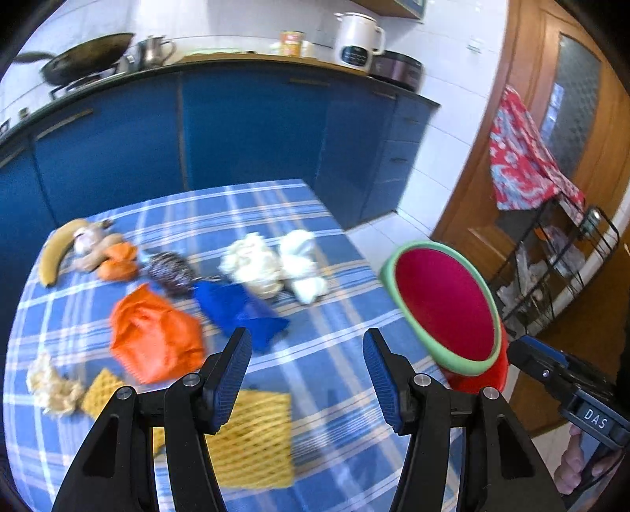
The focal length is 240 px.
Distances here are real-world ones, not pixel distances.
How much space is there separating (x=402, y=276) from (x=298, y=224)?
0.226 meters

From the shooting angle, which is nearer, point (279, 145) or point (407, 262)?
point (407, 262)

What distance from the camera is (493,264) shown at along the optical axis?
1098 mm

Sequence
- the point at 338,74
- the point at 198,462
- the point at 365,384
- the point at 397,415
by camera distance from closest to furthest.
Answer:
the point at 198,462, the point at 397,415, the point at 365,384, the point at 338,74

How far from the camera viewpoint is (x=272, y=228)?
33.9 centimetres

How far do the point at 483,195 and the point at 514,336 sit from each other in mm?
743

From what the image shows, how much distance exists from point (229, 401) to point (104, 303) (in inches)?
9.90

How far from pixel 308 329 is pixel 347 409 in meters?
0.089

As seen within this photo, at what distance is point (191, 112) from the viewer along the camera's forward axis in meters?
0.433

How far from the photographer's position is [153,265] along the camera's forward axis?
0.216 metres

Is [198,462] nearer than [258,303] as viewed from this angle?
Yes

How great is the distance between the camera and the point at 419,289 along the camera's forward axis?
47.2 centimetres

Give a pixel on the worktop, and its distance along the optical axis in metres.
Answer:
(338, 355), 0.224 metres

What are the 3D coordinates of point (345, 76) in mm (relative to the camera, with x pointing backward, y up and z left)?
(-602, 625, -116)

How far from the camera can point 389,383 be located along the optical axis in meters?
0.077

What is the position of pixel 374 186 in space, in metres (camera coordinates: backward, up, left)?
(-1.151, 0.419, -0.327)

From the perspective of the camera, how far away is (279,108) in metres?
0.571

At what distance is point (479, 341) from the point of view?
0.355 metres
